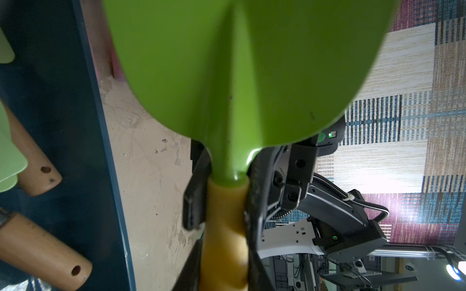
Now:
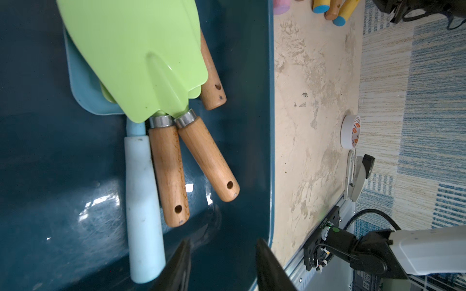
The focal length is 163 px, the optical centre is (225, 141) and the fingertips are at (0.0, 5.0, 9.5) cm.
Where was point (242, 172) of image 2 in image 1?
[96, 245]
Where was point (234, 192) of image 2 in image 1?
[83, 275]
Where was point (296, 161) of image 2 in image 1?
[166, 199]
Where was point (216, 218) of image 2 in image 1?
out of view
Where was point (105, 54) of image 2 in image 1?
out of view
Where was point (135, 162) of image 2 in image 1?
out of view
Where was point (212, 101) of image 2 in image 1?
[39, 187]
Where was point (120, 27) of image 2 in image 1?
out of view
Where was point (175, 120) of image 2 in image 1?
out of view
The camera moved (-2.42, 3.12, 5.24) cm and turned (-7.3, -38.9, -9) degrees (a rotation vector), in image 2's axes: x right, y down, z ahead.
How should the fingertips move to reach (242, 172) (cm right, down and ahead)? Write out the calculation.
Same point in image 1: (96, 245)
Lens distortion: small
Without the rotation = (96, 245) rotated by (7.3, 38.9, 9) degrees = (220, 190)
Parallax in x = 220 − 242 = -22 px
Pixels from centre = 220 − 225 = -5 px
Depth = (focal length × move right − pixels from centre × move ahead) / parallax = (163 × (-2.42) − (-5) × 5.24) / (-22) = (-394.46 − (-26.2)) / (-22) = -368.26 / (-22) = 16.7 cm
Right of the camera ≈ 1.7 cm
Down from the camera ≈ 3.0 cm
Offset = (right, down, depth) − fingertips = (1.7, 3.0, 16.7) − (0.0, 5.0, 9.5) = (1.7, -2.0, 7.2) cm
Would closing now pinch that exact spot? no
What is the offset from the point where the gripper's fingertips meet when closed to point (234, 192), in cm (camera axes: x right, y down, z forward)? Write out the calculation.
Same point in image 1: (83, 275)
Lens distortion: small, but non-square pixels can throw off triangulation
Estimated depth ≈ 15.5 cm
Right of the camera ≈ 0.8 cm
Down from the camera ≈ 4.6 cm
Offset = (right, down, depth) − fingertips = (0.8, 4.6, 15.5) − (0.0, 5.0, 9.5) = (0.8, -0.4, 6.0) cm
Would closing now pinch that exact spot? no
